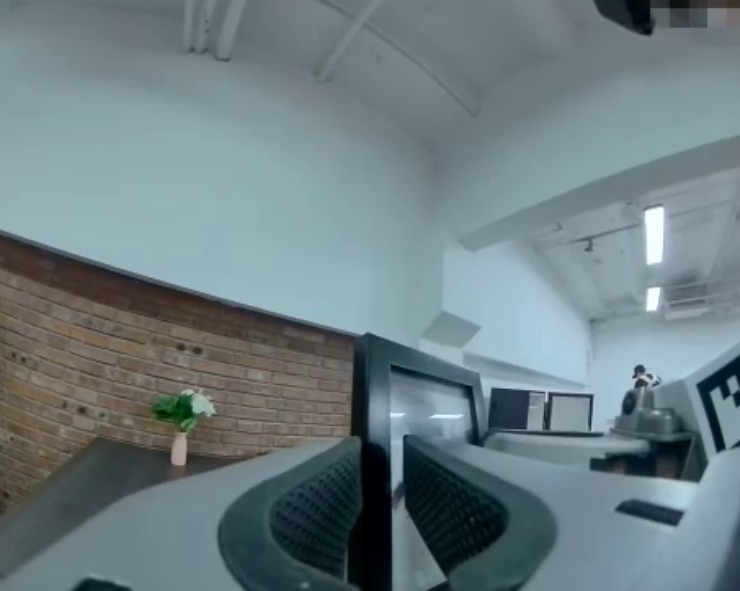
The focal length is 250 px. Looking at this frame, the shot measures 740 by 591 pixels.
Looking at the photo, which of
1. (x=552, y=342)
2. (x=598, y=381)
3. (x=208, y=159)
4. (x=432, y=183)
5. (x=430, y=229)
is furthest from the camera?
(x=598, y=381)

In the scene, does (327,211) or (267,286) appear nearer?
(267,286)

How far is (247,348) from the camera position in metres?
1.051

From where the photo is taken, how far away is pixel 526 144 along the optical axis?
121.6cm

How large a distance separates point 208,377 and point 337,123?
1640mm

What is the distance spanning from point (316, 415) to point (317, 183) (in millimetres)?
1219

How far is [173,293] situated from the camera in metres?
0.923

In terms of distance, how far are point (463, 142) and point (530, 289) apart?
6.040 feet

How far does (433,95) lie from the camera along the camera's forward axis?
1.548 m

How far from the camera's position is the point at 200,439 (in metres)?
0.836

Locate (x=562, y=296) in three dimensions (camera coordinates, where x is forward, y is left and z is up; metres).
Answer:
(3.364, -3.109, 0.052)

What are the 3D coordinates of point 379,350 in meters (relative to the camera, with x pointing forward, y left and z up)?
(0.119, -0.005, -0.027)

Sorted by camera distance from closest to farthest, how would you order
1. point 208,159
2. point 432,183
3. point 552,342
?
point 208,159 → point 432,183 → point 552,342

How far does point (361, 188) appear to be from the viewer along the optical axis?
57.17 inches

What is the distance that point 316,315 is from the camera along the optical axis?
3.721ft

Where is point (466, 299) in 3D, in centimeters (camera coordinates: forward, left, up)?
(144.3, -58.8, -1.8)

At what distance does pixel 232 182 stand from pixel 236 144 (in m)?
0.232

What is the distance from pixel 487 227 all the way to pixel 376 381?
151.4 centimetres

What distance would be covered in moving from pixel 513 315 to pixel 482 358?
729mm

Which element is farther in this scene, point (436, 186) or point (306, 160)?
point (436, 186)

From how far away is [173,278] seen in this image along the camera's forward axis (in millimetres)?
830

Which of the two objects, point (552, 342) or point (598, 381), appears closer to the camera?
point (552, 342)

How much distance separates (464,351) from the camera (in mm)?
1671
